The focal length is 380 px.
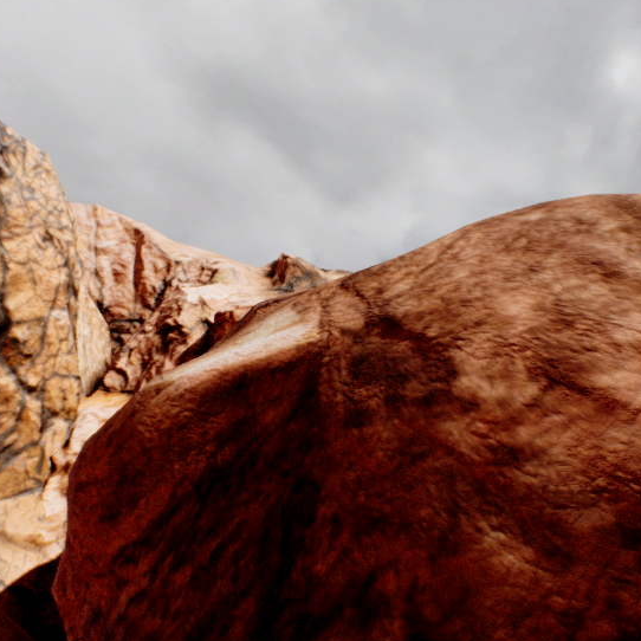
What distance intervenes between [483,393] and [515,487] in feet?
1.69

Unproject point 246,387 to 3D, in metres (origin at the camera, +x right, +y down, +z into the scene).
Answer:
(-0.65, 0.59, 3.24)

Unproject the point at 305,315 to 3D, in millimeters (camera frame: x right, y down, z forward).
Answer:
(-147, -37, 3606)

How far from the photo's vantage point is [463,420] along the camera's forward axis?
2162 millimetres

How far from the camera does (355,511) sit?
89.6 inches

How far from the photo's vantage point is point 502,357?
7.58ft

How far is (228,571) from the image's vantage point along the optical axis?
276 cm

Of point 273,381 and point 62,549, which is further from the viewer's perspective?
point 62,549

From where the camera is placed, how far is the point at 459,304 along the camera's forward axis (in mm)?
2743

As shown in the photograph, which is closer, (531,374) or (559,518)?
(559,518)

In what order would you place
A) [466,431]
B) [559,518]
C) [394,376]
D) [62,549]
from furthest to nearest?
[62,549]
[394,376]
[466,431]
[559,518]

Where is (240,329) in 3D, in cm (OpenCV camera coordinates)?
(-102, 13, 474)

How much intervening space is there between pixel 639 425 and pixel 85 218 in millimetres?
47805

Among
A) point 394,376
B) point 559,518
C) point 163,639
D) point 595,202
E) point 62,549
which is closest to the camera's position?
point 559,518

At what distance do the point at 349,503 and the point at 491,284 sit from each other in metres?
1.90

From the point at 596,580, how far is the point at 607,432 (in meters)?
0.67

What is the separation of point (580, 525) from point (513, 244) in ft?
8.13

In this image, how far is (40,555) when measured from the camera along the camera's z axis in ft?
58.9

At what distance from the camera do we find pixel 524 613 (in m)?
1.76

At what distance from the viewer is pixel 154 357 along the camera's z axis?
27.4 m

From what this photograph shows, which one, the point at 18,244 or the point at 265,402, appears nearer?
the point at 265,402

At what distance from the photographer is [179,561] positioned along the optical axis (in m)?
3.02

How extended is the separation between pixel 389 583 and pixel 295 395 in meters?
1.42
